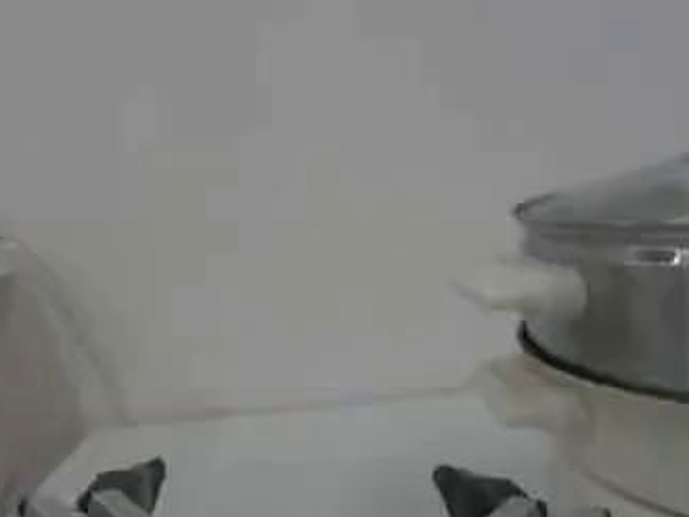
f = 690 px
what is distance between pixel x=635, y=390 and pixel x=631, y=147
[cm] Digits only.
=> 46.5
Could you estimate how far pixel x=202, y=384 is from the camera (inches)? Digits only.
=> 30.0
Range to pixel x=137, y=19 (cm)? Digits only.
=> 70.8
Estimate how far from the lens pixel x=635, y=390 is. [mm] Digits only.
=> 306
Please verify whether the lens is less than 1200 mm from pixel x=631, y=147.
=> yes
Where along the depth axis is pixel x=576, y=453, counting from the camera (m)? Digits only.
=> 0.357
